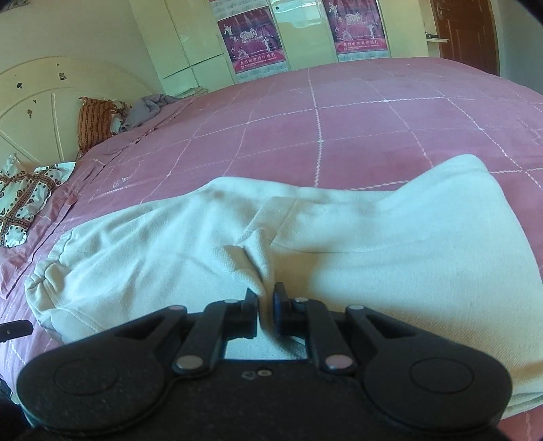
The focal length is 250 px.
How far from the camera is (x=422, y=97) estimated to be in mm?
462

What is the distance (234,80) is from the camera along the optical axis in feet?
5.561

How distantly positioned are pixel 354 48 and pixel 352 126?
1.575 m

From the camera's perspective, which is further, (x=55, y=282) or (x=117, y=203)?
(x=117, y=203)

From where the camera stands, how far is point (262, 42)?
1469 mm

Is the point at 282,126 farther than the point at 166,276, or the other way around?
the point at 282,126

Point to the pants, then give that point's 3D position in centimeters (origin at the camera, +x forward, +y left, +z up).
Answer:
[373,244], at (18.2, -8.2, -0.9)

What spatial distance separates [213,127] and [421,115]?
50.6 centimetres

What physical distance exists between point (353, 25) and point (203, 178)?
5.790ft

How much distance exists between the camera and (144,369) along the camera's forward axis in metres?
0.050

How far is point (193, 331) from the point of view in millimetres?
71

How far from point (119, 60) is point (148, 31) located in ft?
1.528

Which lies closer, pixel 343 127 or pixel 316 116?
pixel 343 127

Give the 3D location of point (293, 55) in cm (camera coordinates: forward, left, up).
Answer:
(151.9, -19.9, 127.6)

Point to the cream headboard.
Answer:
(40, 98)

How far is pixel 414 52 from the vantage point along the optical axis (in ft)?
4.320

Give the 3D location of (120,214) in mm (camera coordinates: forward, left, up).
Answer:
(364, 235, 28)

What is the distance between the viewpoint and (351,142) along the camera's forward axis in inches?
15.00

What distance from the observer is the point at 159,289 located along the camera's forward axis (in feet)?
0.693
